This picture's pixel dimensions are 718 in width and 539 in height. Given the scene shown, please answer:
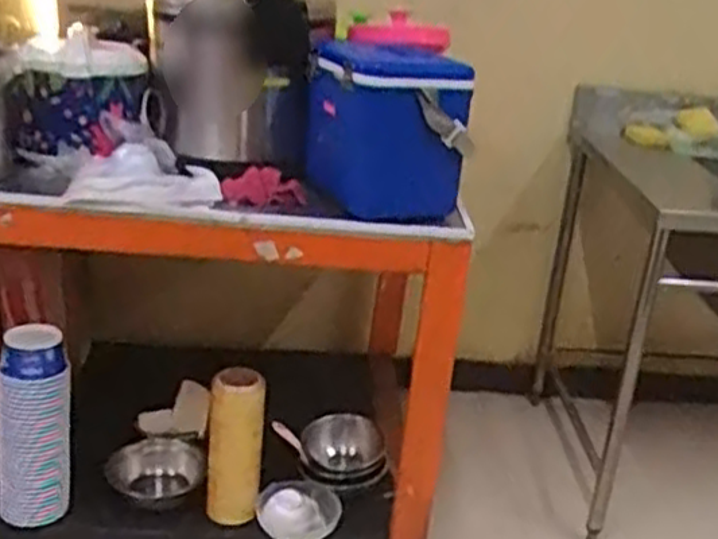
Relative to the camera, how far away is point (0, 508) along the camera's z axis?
1748 mm

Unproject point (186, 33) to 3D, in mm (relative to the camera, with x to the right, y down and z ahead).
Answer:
(-357, -491, 1924)

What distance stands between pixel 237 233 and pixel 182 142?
584 mm

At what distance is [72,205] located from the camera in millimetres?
1586

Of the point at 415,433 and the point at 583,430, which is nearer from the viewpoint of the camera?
the point at 415,433

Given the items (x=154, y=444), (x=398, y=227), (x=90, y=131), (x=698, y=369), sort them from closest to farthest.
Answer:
(x=398, y=227), (x=90, y=131), (x=154, y=444), (x=698, y=369)

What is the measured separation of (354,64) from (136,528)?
1005 mm

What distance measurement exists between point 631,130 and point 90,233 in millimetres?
1520

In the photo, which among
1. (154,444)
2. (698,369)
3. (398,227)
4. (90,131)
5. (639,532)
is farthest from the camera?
(698,369)

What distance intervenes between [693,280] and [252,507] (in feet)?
3.617

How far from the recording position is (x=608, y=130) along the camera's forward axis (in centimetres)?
248.6

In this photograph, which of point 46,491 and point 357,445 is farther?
point 357,445

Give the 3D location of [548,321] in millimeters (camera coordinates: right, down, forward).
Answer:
(572, 156, 2733)

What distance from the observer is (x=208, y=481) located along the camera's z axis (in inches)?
73.05

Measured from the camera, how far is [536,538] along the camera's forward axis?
2.133m

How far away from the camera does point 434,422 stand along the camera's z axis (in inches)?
72.78

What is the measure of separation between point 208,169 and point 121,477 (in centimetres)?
64.3

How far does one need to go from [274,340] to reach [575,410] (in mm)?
900

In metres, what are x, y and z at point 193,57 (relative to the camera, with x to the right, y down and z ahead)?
(-0.359, -0.461, 2.012)

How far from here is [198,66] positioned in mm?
2064

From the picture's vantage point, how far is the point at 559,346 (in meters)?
2.760

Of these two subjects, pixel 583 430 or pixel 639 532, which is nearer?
pixel 639 532

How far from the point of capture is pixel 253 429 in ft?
6.107
